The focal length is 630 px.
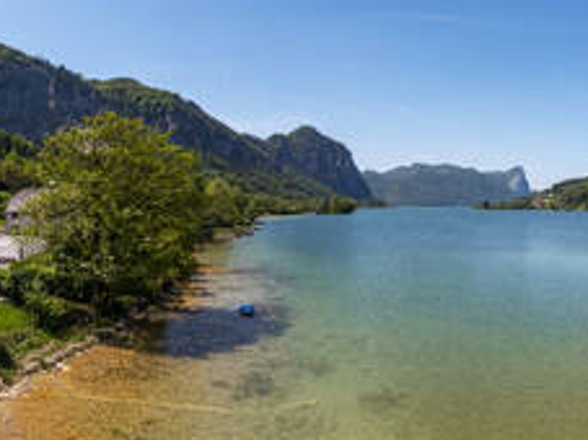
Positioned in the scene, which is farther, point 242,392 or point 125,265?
point 125,265

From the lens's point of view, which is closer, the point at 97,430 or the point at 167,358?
the point at 97,430

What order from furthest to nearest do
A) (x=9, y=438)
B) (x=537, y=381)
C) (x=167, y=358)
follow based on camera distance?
(x=167, y=358) > (x=537, y=381) > (x=9, y=438)

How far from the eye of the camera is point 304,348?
31647 millimetres

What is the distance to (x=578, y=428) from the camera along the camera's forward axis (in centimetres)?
1971

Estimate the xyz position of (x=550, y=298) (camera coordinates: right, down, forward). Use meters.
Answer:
(19.39, 5.92, 45.00)

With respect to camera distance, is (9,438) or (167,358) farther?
(167,358)

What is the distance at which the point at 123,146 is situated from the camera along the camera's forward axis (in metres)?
36.4

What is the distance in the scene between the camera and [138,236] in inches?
1473

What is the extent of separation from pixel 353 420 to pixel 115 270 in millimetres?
18039

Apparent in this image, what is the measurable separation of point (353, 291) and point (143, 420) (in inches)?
1155

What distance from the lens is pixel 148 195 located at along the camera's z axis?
3719 cm

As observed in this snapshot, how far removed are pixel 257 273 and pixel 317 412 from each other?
3827 centimetres

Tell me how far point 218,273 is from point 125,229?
2470 centimetres

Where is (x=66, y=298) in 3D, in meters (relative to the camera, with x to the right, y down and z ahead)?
(-11.46, 4.07, 35.71)

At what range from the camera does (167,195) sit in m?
37.7

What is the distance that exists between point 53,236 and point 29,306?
12.3ft

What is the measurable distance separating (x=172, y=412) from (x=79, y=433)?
10.0ft

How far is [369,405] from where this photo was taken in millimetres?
23053

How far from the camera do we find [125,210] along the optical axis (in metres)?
35.0

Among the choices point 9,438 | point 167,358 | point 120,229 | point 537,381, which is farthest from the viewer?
point 120,229

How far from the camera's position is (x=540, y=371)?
26376 millimetres

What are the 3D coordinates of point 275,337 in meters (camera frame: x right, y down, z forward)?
(-0.64, 6.12, 33.84)
